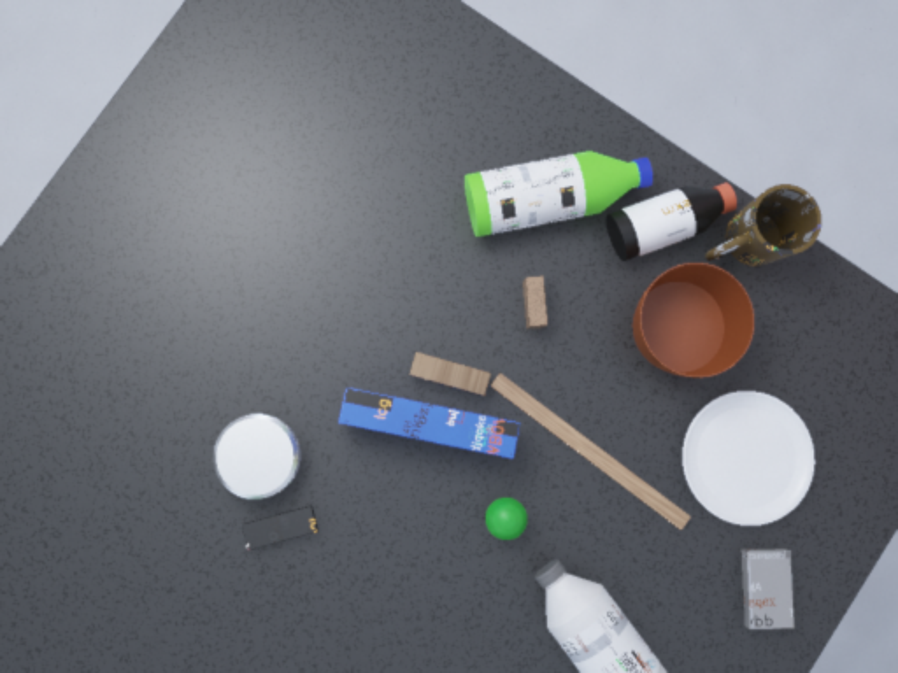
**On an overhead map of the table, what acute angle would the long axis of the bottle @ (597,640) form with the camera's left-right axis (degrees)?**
53°

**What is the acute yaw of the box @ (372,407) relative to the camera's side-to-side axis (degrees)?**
12°

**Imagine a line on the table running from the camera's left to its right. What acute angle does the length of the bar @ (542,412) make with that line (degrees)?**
37°

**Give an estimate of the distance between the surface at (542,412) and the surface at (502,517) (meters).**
0.121 m

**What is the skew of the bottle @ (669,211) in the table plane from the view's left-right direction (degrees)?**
20°

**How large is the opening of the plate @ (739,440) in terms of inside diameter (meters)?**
0.134 m

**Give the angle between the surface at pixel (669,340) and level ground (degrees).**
0°

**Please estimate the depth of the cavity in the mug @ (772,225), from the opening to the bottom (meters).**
0.090 m

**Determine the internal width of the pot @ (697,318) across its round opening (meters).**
0.113 m

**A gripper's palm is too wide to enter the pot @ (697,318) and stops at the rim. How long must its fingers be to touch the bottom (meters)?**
0.067 m

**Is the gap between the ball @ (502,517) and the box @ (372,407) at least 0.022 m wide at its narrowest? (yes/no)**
yes

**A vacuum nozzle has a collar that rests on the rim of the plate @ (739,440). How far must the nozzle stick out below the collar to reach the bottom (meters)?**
0.007 m

